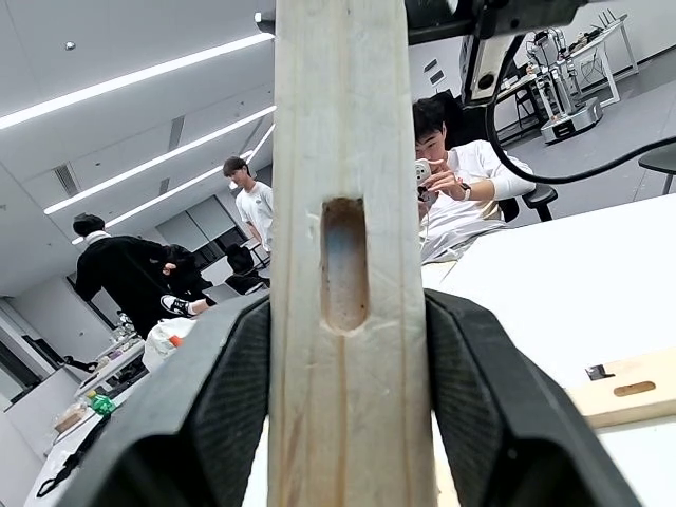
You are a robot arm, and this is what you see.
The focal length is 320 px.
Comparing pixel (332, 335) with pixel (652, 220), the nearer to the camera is pixel (332, 335).
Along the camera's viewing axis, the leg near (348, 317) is 8.0 centimetres out.
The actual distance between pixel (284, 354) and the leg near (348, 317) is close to 1.8 centimetres.
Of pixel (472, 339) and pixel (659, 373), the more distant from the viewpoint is pixel (659, 373).
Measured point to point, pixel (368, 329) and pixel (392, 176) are 4.0 centimetres apart.
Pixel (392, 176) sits 8.4 centimetres from the camera.
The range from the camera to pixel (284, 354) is 7.6 centimetres.
